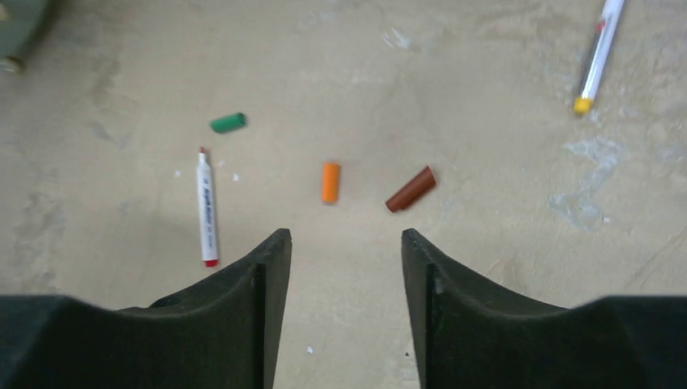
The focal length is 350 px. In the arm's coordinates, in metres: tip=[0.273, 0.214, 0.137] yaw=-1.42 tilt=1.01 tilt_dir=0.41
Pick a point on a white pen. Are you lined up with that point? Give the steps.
White pen: at (203, 172)
Going straight down, the gripper lands at: (410, 229)
Error right in the picture ≈ -0.188 m
Error up in the picture ≈ 0.051 m
Picture right, in the arm's axes = (cos(yaw), sin(yaw)) = (cos(-1.42), sin(-1.42)) = (0.150, -0.989)
Picture up, in the arm's axes = (-sin(yaw), cos(yaw)) = (0.989, 0.150)
Move = error right × picture right + error up × picture up = -0.188 × (0.150, -0.989) + 0.051 × (0.989, 0.150) = (0.022, 0.194) m
Goal = tip + move = (0.273, 0.214) + (0.022, 0.194) = (0.295, 0.408) m
Length of the move = √(0.022² + 0.194²) = 0.195 m
Lined up (within 0.02 m)? 0.195 ≥ 0.02, so no
